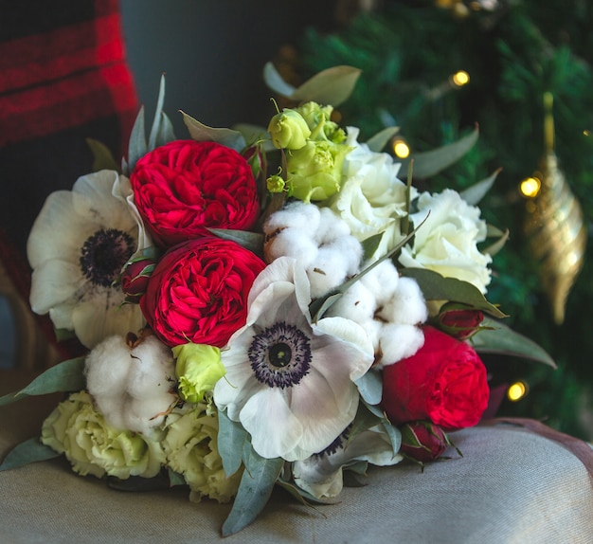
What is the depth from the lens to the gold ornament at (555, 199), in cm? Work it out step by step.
Edge pixels: (547, 91), (560, 324)
True size across the line of sight: about 29.5 cm
Size in the image = sqrt((560 - 547)^2 + (324 - 91)^2) = 233 px
Focal length: about 650 px
Distance from the camera = focal length * true size / size in the image = 650 * 29.5 / 233 = 82.3 cm
